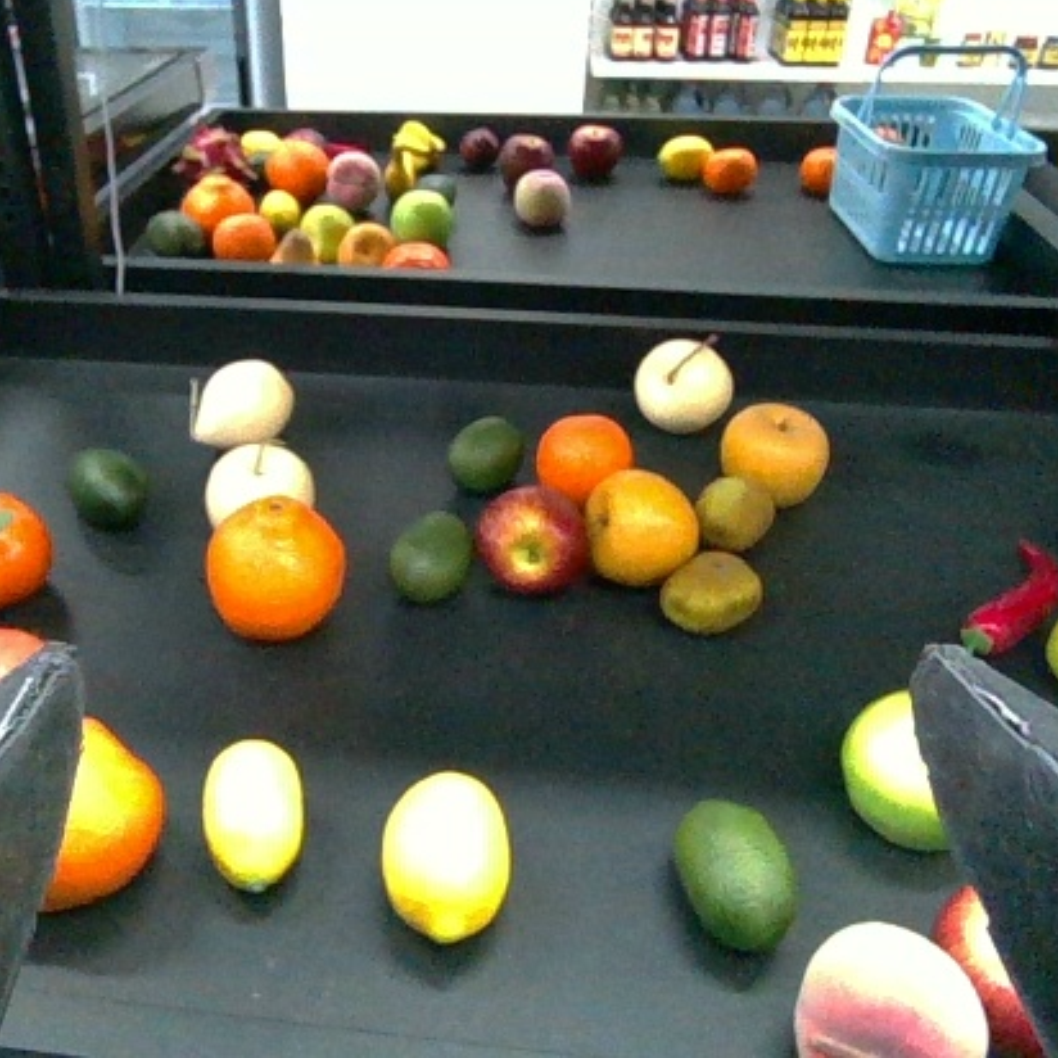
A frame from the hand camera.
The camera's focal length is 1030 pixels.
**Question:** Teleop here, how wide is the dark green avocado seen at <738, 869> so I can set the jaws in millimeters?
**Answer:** 58 mm

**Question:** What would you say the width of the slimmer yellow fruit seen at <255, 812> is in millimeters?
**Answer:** 56 mm

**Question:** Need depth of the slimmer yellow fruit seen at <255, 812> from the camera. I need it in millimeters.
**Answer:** 540 mm

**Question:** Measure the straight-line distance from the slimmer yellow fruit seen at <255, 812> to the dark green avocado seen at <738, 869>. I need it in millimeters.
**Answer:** 250 mm

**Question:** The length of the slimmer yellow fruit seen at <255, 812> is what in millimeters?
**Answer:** 80 mm

